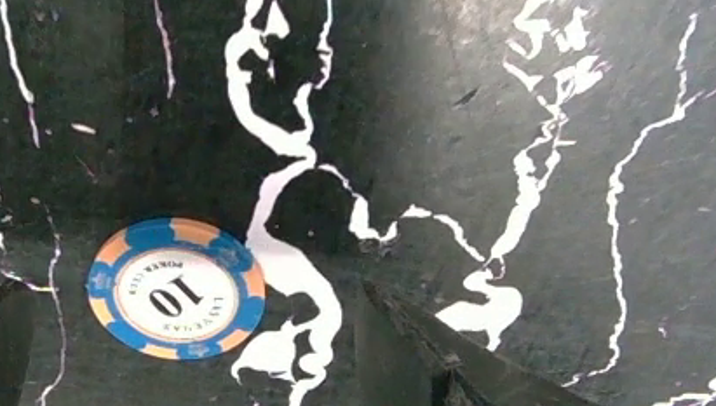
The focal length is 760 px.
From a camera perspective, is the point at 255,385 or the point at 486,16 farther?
the point at 255,385

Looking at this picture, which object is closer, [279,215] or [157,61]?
[157,61]

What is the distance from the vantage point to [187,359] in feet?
0.59

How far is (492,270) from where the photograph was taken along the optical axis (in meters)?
0.17

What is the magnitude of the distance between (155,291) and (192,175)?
3.1cm

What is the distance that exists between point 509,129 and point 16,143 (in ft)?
0.32

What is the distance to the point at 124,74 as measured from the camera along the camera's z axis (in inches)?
5.40

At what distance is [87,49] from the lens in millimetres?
133

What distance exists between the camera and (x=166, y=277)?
16.3 centimetres

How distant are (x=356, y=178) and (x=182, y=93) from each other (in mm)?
39

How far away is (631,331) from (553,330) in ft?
0.06

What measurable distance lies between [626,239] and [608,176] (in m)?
0.02

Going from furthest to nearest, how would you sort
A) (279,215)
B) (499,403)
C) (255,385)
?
(255,385) → (279,215) → (499,403)

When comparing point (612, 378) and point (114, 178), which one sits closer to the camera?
point (114, 178)

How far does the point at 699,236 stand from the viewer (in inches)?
6.76

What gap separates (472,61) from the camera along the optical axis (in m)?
0.14

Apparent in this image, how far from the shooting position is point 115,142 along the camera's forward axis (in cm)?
14.5

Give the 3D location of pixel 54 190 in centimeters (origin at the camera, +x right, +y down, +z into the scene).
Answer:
(-6.3, -0.3, 15.0)

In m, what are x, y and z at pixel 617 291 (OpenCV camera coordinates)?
(0.056, 0.020, 0.179)

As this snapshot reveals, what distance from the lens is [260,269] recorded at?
0.17 m

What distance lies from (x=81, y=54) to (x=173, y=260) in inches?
1.94

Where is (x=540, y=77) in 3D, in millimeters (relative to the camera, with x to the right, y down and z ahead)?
(33, -23, 147)

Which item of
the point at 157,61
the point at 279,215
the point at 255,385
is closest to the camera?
the point at 157,61
